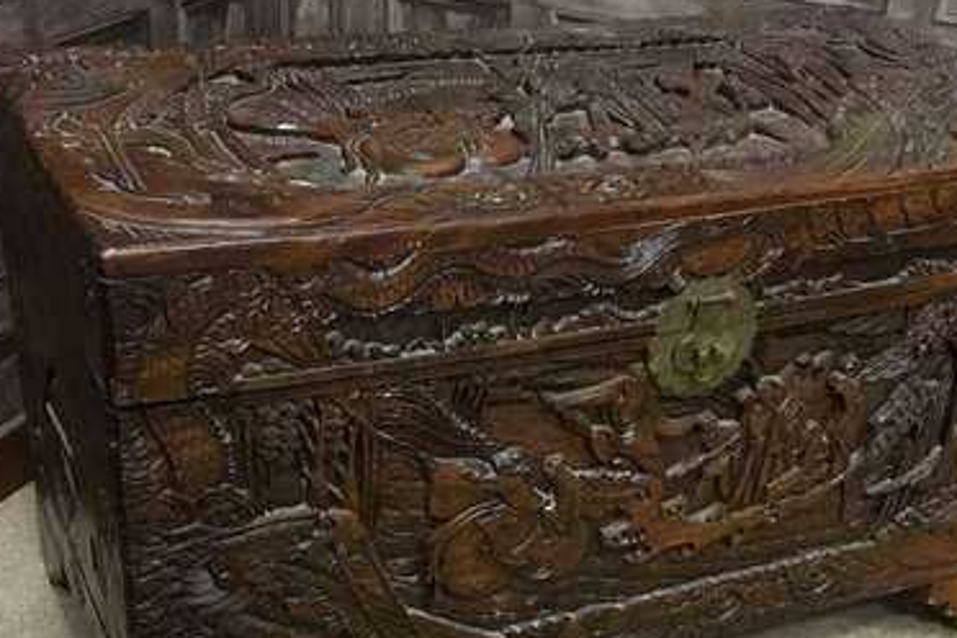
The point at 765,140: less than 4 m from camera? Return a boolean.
True
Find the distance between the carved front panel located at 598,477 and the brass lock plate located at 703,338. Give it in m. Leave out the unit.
0.16
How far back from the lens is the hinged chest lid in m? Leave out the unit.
1.83
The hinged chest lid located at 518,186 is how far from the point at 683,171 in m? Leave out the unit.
0.16
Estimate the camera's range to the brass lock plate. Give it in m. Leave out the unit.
1.92
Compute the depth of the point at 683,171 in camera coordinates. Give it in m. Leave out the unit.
1.89
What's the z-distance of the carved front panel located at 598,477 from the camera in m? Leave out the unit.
1.95
